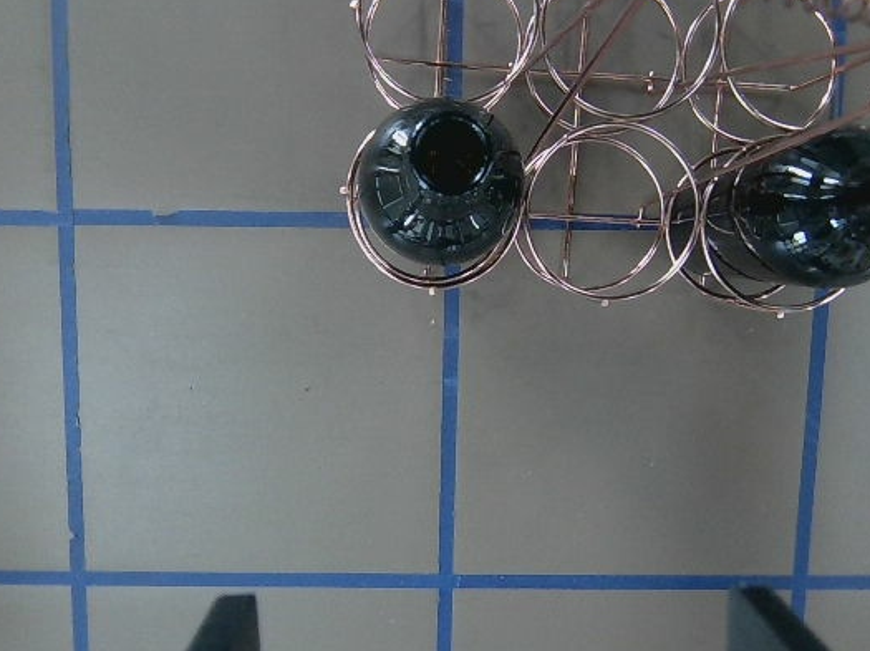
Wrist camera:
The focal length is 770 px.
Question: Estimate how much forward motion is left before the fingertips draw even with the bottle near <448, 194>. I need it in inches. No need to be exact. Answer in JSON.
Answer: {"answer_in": 3}

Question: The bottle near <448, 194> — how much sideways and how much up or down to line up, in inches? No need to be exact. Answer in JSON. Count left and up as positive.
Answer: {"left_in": 0, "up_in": 4}

